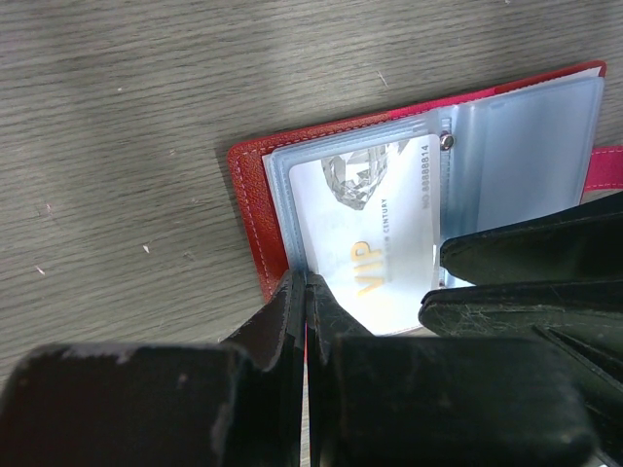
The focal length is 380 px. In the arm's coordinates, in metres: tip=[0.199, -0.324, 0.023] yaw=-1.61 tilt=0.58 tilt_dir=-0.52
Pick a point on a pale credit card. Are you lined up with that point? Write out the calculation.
Pale credit card: pixel (366, 203)
Going straight down, the gripper lands at: (296, 271)
Gap right in the picture: about 0.024 m
Gap up in the picture: about 0.030 m
Picture right, in the arm's axes = (cos(yaw), sin(yaw)) = (cos(-1.61), sin(-1.61)) = (-0.039, -0.999)
Picture up, in the arm's axes = (-sin(yaw), cos(yaw)) = (0.999, -0.039)
Move = gap right * picture right + gap up * picture up = 0.024 * (-0.039, -0.999) + 0.030 * (0.999, -0.039) = (0.029, -0.025) m
Goal = tip + move = (0.199, -0.324) + (0.029, -0.025) = (0.228, -0.349) m
Length of the move = sqrt(0.029^2 + (-0.025)^2) = 0.038 m
Lined up (within 0.02 m)? 0.038 >= 0.02, so no
